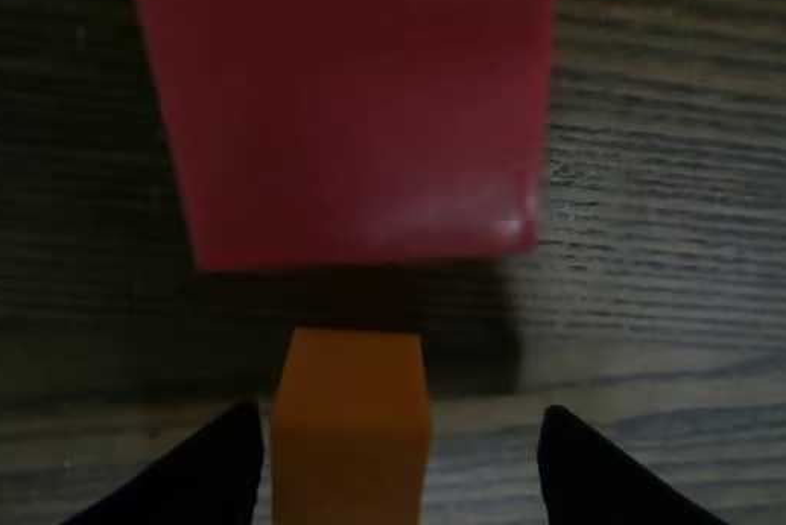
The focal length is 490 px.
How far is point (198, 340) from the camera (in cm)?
10.0
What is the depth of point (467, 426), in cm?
11.2
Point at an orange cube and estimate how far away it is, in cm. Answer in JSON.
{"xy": [348, 419], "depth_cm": 7.9}
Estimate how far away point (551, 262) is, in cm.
9.6
